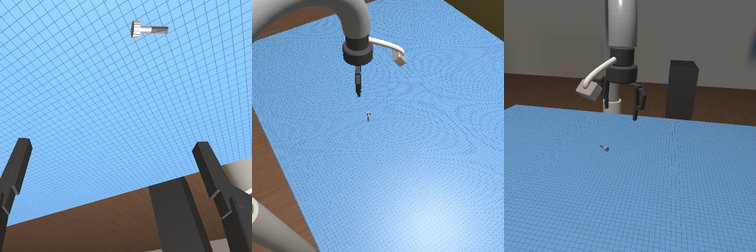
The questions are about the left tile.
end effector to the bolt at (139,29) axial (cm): 11
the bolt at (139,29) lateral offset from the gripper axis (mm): 26 to the right
